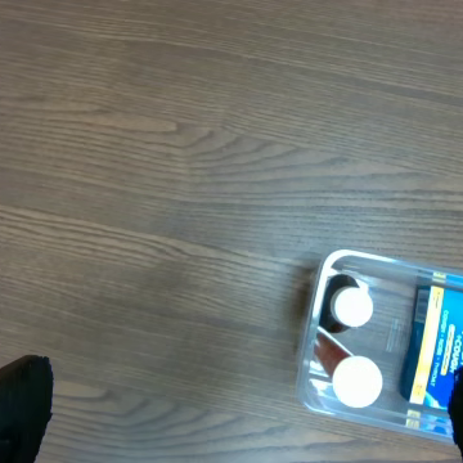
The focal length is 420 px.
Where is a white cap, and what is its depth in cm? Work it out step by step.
Location: (358, 377)
Opposite edges: (357, 356), (357, 407)
Span in pixels = 407 - 356 = 51 px
Physical span ~ 3.4 cm
Distance from the camera = focal length * physical span / span in pixels = 420 * 3.4 / 51 = 28.0 cm
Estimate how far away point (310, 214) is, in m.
0.439
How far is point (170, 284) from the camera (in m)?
0.426
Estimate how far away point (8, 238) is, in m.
0.426
